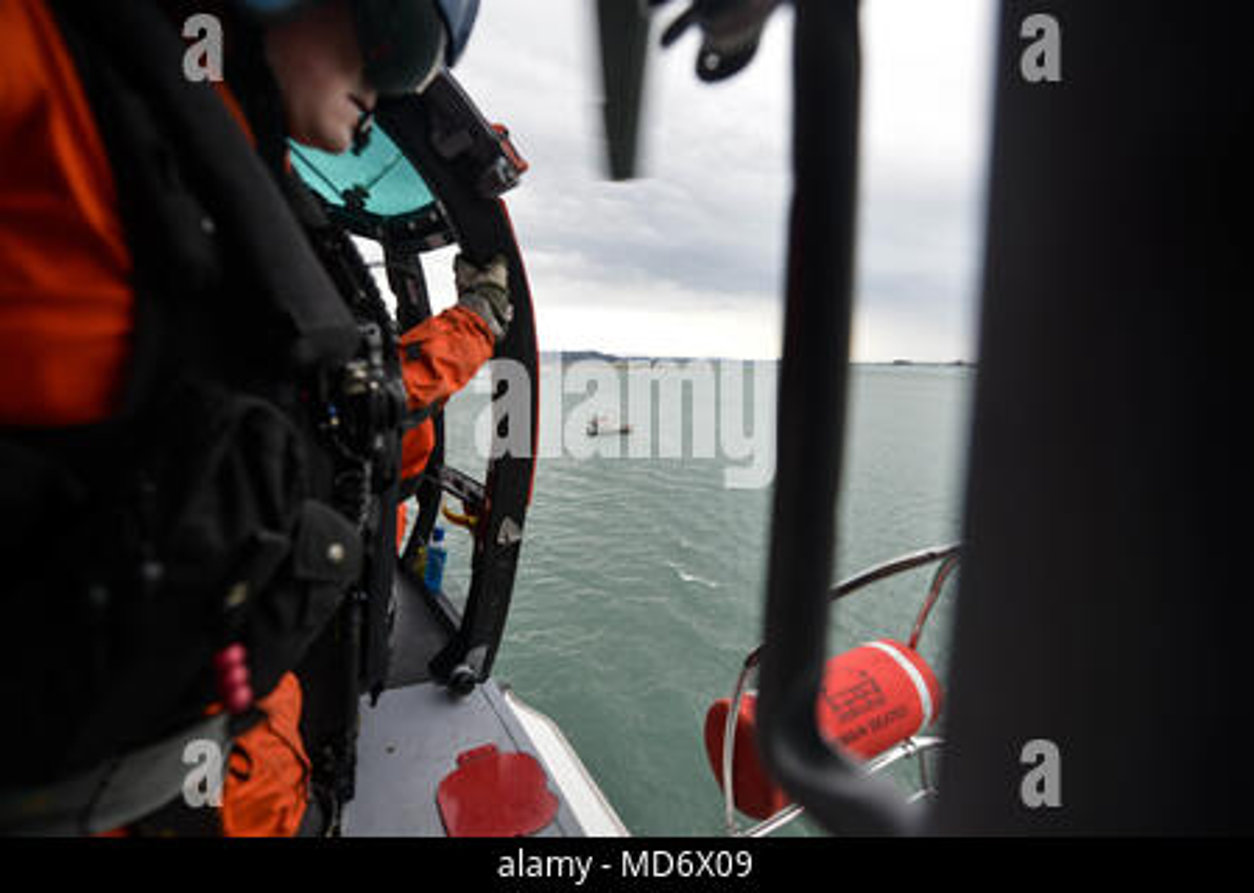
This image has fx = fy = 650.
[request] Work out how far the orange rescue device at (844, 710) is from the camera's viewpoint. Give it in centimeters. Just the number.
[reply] 173.1
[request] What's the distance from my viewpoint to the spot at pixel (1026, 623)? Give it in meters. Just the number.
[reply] 0.881
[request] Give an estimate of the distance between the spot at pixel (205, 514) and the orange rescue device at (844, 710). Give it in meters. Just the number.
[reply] 1.569
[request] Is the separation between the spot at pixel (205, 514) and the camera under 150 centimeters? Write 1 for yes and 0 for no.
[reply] 1
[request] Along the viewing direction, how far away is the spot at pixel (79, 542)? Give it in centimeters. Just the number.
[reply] 111.9
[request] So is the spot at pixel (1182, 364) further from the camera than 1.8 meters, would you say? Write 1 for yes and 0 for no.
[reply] 0
